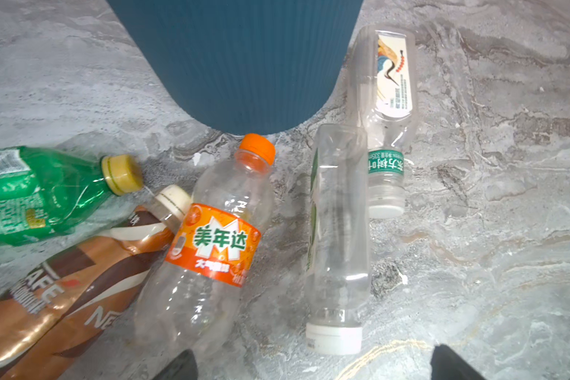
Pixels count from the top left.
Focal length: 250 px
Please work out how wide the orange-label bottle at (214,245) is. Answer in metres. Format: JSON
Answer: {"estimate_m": 0.052}
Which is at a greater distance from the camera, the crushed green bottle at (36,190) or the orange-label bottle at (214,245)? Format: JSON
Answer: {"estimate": "crushed green bottle"}
